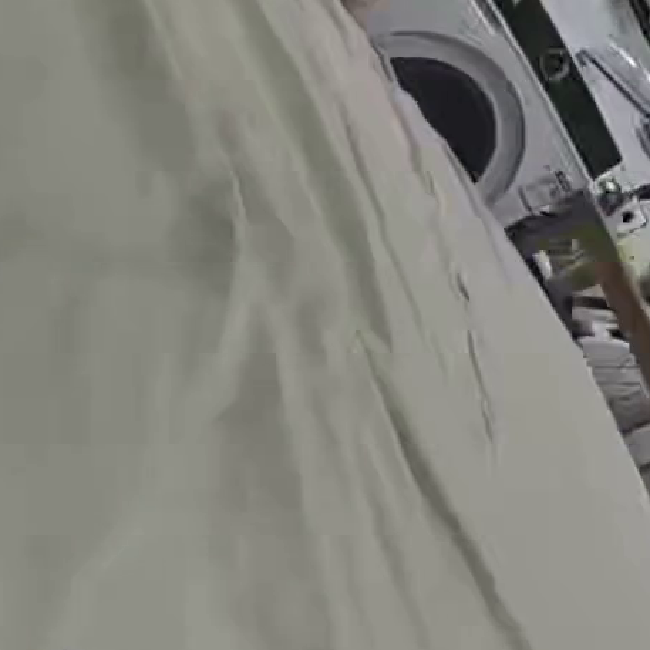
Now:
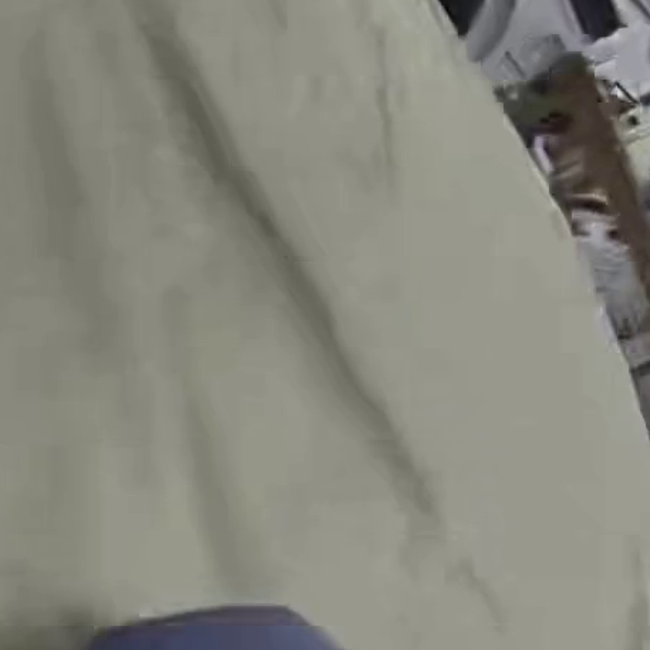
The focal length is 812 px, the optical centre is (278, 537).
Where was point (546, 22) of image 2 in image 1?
[553, 161]
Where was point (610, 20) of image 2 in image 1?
[609, 151]
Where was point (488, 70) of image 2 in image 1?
[501, 210]
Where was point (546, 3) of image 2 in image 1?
[552, 144]
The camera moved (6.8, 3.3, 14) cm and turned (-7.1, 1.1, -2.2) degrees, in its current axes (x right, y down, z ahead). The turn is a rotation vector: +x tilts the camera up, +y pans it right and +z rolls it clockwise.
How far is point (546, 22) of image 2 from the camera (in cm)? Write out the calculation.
Same point in image 1: (553, 161)
Lens distortion: too large to triangulate
Depth ≈ 130.0 cm
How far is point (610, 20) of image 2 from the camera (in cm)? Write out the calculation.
Same point in image 1: (609, 151)
Lens distortion: too large to triangulate
Depth ≈ 128.9 cm
